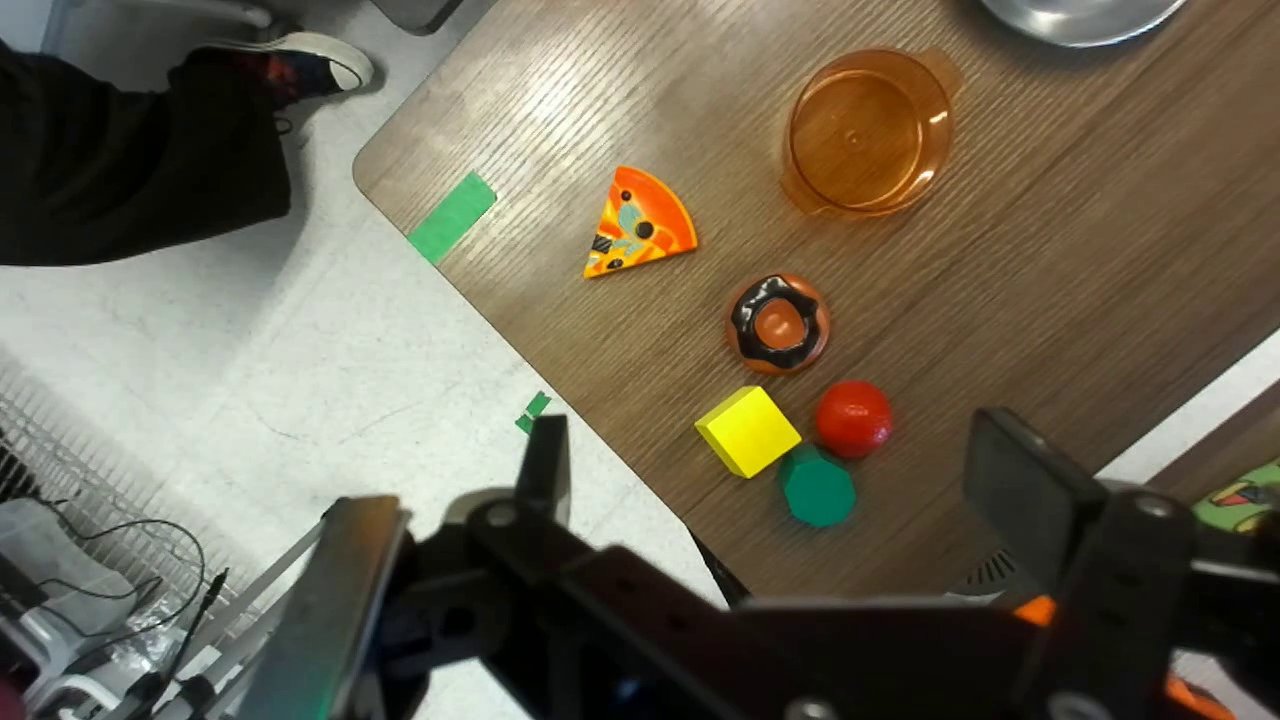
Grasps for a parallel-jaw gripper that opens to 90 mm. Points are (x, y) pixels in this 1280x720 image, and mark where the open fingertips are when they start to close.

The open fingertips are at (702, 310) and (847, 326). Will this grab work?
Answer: Yes

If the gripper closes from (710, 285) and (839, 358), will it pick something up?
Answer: Yes

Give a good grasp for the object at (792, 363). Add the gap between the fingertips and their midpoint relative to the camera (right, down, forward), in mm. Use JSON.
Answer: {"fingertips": [[715, 315], [833, 330]], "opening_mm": 70, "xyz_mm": [81, -22, 435]}

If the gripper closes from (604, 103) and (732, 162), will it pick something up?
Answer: No

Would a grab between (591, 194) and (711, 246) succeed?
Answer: Yes

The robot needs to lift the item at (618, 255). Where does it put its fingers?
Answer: [[632, 289], [665, 160]]

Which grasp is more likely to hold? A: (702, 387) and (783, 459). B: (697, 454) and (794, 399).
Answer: B

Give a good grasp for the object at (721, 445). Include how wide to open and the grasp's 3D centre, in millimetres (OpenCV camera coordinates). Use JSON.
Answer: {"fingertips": [[700, 460], [791, 394]], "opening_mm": 68, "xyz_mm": [65, 41, 445]}

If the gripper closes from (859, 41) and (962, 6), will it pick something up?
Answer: No

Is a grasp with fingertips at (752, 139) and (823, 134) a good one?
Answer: Yes

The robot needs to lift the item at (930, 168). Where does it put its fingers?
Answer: [[814, 59], [820, 223]]

